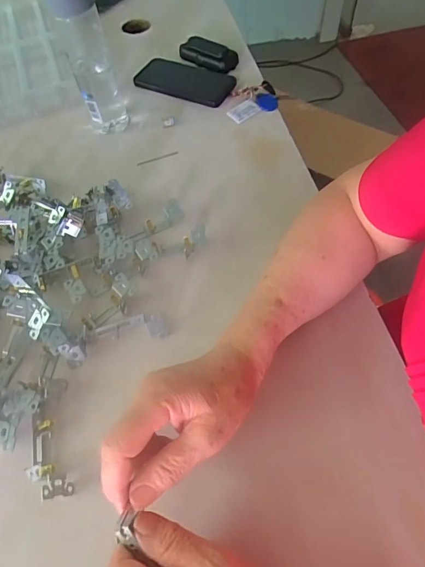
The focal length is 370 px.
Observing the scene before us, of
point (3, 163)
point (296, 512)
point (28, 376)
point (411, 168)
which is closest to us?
point (411, 168)

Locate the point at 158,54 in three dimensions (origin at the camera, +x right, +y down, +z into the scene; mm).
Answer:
(-103, -440, 708)

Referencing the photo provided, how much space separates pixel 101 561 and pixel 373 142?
1.32 m

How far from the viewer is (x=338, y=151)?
1218 mm

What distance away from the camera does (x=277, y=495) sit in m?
0.33

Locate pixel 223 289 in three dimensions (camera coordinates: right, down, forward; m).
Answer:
(0.013, 0.007, 0.431)

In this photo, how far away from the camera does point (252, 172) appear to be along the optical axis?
20.08 inches

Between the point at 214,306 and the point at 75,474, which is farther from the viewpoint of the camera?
the point at 214,306

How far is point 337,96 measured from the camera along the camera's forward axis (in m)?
1.96

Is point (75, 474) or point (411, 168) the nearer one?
point (411, 168)

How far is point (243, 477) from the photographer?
1.092 feet

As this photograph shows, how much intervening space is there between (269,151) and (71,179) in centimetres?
28.5

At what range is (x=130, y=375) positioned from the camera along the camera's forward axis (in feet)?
1.27

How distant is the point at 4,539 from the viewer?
0.32 m

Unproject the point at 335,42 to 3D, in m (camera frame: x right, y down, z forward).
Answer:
(0.734, -1.443, 2.184)

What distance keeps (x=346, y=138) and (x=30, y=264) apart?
1107mm

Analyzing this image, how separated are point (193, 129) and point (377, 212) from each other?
0.35 meters

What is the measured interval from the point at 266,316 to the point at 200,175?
26.3 cm

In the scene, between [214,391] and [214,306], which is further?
[214,306]

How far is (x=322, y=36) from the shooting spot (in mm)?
2198

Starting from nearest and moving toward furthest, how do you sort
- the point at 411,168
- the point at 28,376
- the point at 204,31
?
the point at 411,168, the point at 28,376, the point at 204,31

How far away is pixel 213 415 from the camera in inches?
10.63

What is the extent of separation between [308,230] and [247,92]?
1.133ft
